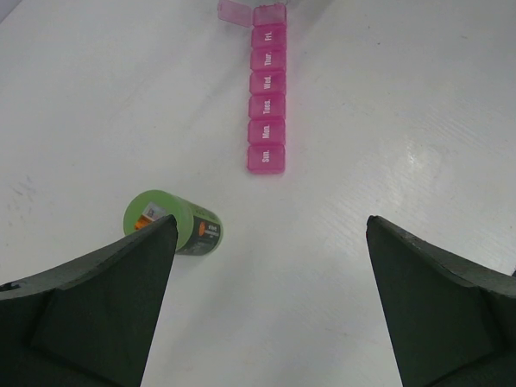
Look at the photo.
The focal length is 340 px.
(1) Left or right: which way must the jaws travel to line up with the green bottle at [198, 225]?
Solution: left
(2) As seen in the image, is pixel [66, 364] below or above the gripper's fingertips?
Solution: below
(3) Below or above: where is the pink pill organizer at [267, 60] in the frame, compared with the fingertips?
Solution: above
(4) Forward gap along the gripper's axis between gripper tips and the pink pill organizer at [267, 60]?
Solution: roughly 0.258 m
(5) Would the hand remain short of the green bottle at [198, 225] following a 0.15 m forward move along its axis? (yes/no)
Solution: no
